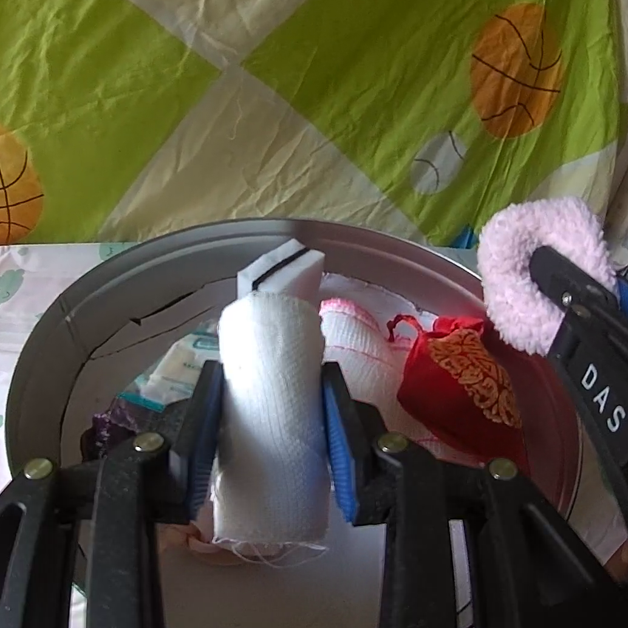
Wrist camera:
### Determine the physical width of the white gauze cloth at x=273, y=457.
0.029 meters.

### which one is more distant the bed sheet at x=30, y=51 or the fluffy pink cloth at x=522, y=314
The bed sheet.

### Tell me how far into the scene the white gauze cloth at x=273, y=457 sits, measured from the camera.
0.090 meters.

